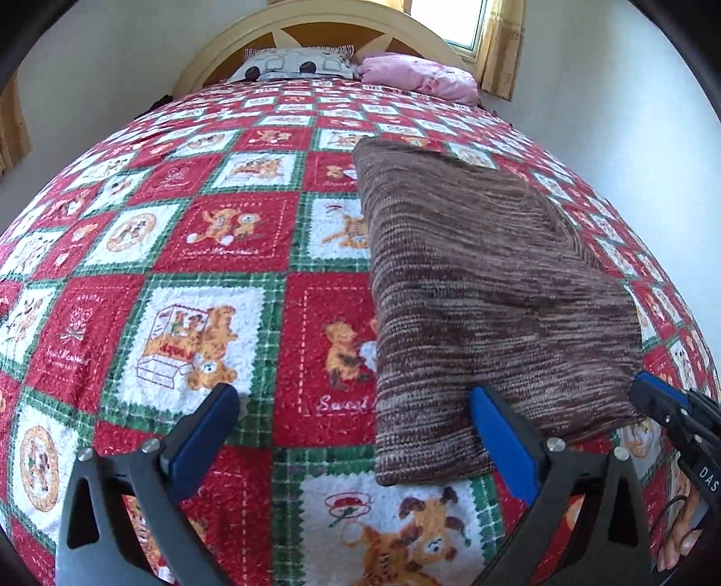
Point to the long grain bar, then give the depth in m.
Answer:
Not visible
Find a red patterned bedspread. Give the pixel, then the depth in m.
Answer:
189,253, 0.158 metres
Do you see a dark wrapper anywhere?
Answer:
No
